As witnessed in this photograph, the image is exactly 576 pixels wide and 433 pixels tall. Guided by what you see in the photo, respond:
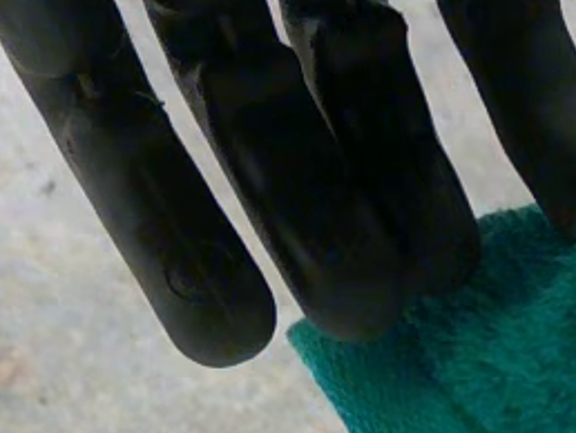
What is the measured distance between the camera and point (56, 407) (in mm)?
671

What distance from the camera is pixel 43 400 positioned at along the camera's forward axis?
672mm

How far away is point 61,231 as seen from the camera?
70.2 centimetres

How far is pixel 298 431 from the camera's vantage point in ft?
2.232

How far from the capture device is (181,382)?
682 mm

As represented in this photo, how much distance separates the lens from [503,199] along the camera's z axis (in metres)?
0.739

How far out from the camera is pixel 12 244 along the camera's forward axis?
2.286 ft

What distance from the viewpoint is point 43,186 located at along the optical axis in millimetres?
709

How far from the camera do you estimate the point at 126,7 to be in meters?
0.749
